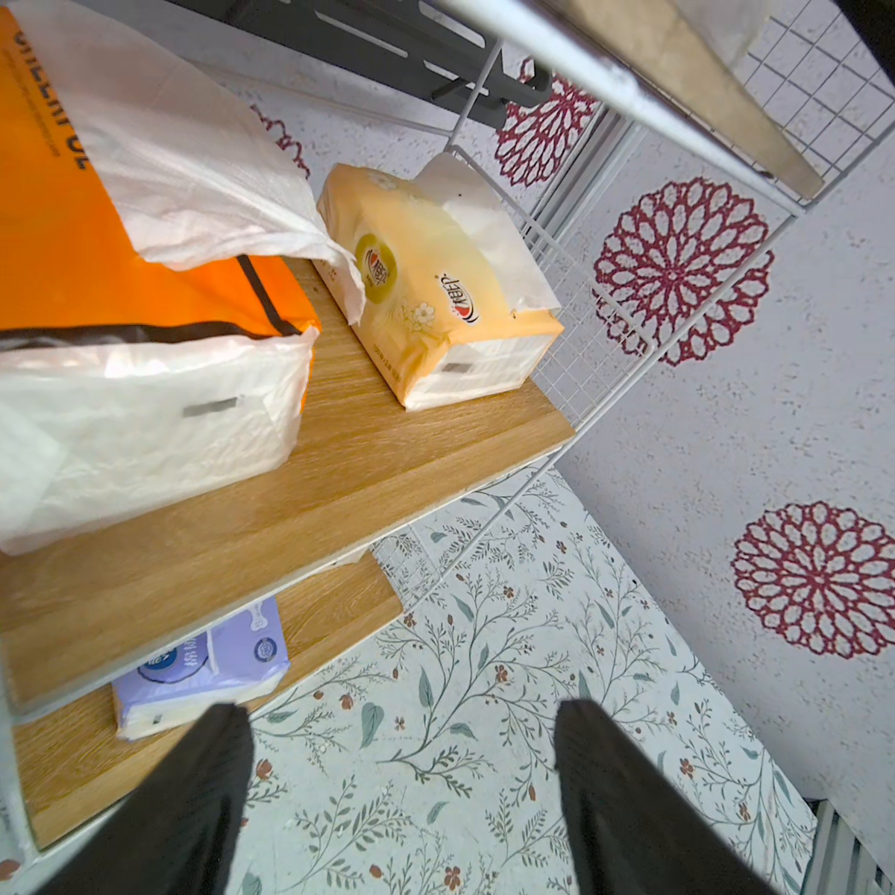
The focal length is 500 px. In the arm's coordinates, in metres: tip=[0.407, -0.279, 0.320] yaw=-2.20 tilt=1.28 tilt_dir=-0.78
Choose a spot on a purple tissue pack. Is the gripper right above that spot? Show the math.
Purple tissue pack: pixel (229, 666)
Spot straight below the gripper: (170, 886)
Gap right in the image ~ -0.006 m (as if seen from straight overhead; perspective puts the point's pixel right of the landing spot)
Gap up in the image ~ 0.096 m
Image right, in the arm's axes = (cos(yaw), sin(yaw)) = (cos(-2.20), sin(-2.20)) = (-0.589, -0.808)
Image up, in the arm's axes = (-sin(yaw), cos(yaw)) = (0.808, -0.589)
Move = gap right * image right + gap up * image up = -0.006 * (-0.589, -0.808) + 0.096 * (0.808, -0.589) = (0.081, -0.052) m
Goal = tip + move = (0.407, -0.279) + (0.081, -0.052) = (0.488, -0.331) m
Distance to move = sqrt(0.081**2 + (-0.052)**2) = 0.096 m
Lined up (within 0.02 m)? 0.096 >= 0.02, so no
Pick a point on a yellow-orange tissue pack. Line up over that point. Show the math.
Yellow-orange tissue pack: pixel (458, 327)
Spot straight below the gripper: (170, 886)
Gap right in the image ~ 0.029 m
Gap up in the image ~ 0.163 m
Image right, in the arm's axes = (cos(yaw), sin(yaw)) = (cos(-2.20), sin(-2.20)) = (-0.589, -0.808)
Image up, in the arm's axes = (-sin(yaw), cos(yaw)) = (0.808, -0.589)
Move = gap right * image right + gap up * image up = 0.029 * (-0.589, -0.808) + 0.163 * (0.808, -0.589) = (0.115, -0.119) m
Goal = tip + move = (0.407, -0.279) + (0.115, -0.119) = (0.522, -0.398) m
Distance to move = sqrt(0.115**2 + (-0.119)**2) = 0.165 m
Lined up before the move (within 0.02 m)? 0.165 >= 0.02, so no
